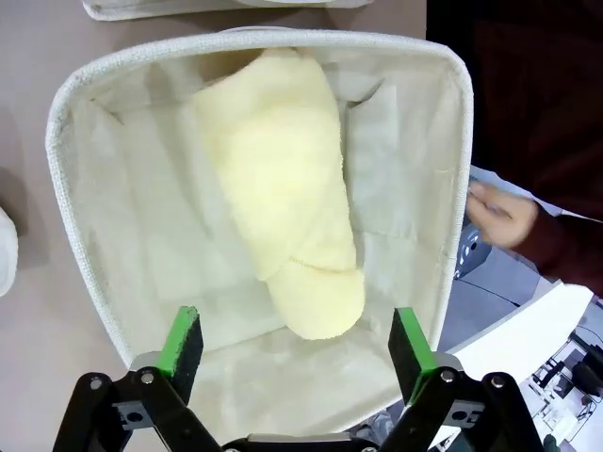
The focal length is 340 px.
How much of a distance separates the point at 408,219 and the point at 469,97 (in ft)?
0.40

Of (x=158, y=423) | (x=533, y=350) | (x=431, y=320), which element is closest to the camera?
(x=158, y=423)

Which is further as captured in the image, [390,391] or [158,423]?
[390,391]

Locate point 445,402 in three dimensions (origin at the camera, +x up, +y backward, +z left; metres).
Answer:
(-0.049, -0.084, -0.041)

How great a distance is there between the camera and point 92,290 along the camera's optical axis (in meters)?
0.13

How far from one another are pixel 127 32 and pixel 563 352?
436.4 cm

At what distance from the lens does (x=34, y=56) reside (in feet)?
0.51

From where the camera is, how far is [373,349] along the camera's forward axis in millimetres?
319

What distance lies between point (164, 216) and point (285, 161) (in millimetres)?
123

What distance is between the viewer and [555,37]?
245 millimetres

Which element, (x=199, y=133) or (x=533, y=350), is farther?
(x=533, y=350)

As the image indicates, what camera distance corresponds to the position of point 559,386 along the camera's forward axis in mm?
2611

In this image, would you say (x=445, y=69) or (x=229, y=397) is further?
(x=229, y=397)

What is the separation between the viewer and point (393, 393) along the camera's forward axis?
0.28 meters

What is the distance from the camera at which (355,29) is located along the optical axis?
0.25 m

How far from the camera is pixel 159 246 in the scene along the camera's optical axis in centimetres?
25.4

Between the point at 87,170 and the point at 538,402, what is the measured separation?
3836 mm

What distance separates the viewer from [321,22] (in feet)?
0.77

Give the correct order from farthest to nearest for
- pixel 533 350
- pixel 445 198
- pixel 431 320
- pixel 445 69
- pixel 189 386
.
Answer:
1. pixel 533 350
2. pixel 431 320
3. pixel 445 198
4. pixel 445 69
5. pixel 189 386

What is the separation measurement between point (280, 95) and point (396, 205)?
159 mm

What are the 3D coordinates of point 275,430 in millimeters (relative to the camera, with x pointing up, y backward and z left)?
(-160, -243, 21)

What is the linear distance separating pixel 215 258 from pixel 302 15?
209 millimetres

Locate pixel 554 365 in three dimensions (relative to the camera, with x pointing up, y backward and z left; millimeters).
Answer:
(-1404, -2706, -2657)
